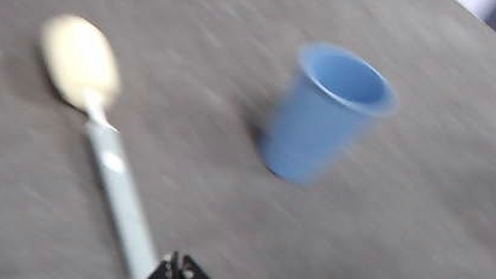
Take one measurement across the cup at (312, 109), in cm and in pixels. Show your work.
Physical size ≈ 12.0 cm
Edges: (262, 154), (365, 63)
Size in the image = √((365 - 262)² + (154 - 63)²) = 137 px
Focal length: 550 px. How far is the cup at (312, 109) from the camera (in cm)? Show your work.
Distance = focal length · physical size / size in the image = 550 · 12.0 / 137 = 48.2 cm
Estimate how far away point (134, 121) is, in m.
0.495
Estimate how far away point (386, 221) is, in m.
0.516
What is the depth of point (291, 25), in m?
0.722
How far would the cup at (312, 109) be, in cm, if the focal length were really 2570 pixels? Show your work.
Distance = focal length · physical size / size in the image = 2570 · 12.0 / 137 = 225.1 cm
